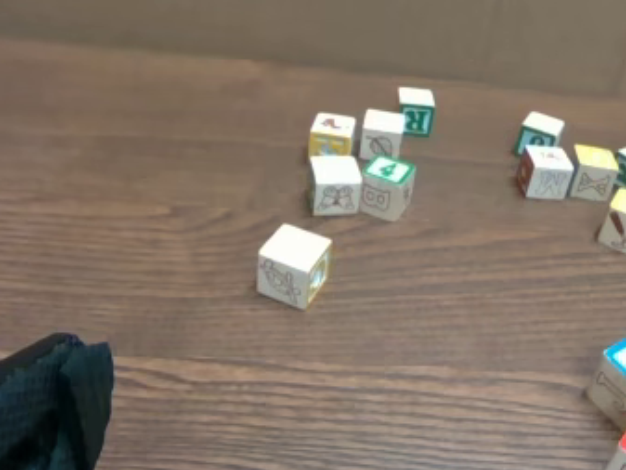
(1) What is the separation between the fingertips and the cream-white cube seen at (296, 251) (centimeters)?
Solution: about 23.3 centimeters
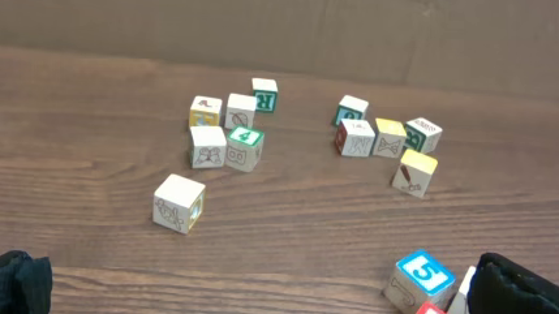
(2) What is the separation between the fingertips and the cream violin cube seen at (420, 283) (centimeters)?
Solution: about 22.7 centimeters
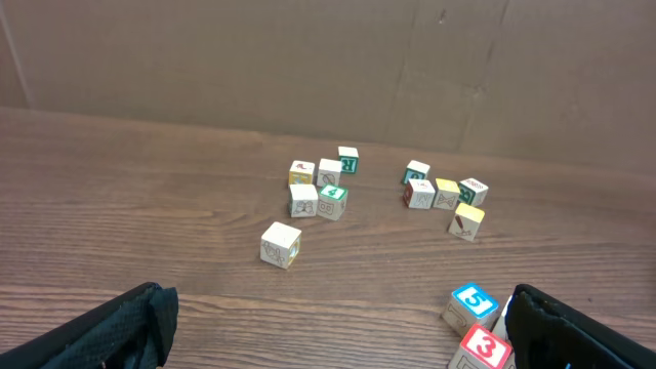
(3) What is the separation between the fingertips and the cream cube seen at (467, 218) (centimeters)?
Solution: about 34.5 centimeters
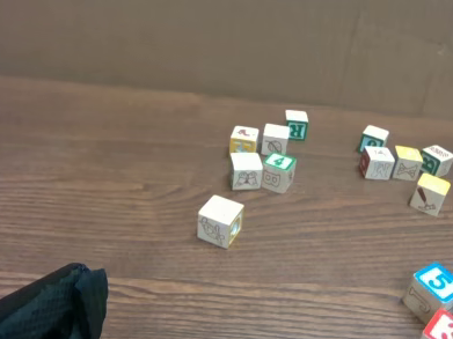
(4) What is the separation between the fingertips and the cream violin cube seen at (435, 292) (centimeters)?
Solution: about 22.8 centimeters
